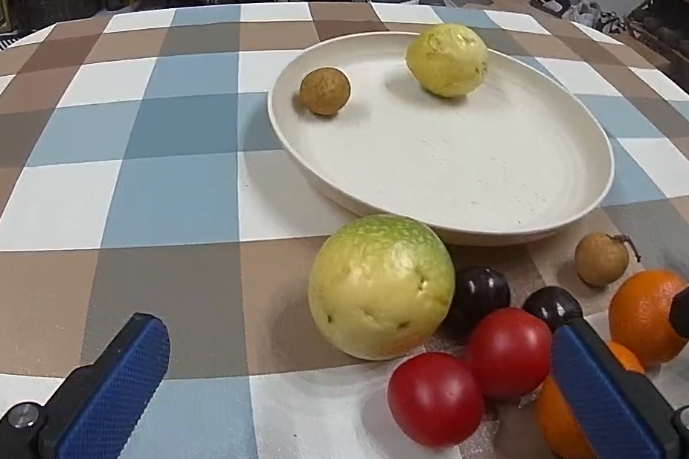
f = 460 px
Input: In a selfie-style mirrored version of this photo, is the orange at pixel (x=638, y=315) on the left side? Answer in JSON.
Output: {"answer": "yes"}
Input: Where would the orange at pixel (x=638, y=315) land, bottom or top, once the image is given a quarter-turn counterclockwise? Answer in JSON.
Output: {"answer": "top"}
